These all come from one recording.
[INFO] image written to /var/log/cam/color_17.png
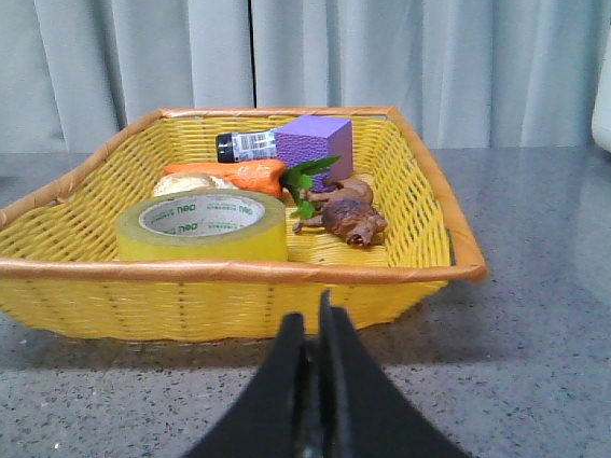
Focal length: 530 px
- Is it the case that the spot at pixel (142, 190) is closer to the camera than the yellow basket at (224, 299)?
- no
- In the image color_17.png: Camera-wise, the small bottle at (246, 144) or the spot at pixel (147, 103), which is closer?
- the small bottle at (246, 144)
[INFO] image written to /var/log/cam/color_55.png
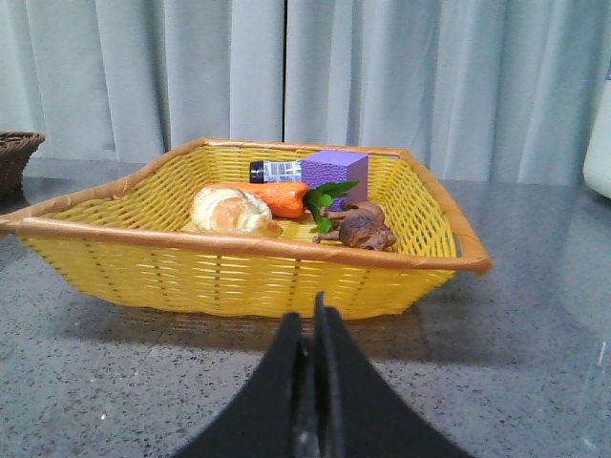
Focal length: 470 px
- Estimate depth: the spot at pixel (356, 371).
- ~3.3 inches
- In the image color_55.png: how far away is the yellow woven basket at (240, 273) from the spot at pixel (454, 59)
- ~22.6 inches
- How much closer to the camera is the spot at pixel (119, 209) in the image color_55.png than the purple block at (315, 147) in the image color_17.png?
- 4.3 inches
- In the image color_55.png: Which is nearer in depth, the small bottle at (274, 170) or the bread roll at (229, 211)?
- the bread roll
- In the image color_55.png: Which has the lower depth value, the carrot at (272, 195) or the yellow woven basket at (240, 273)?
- the yellow woven basket
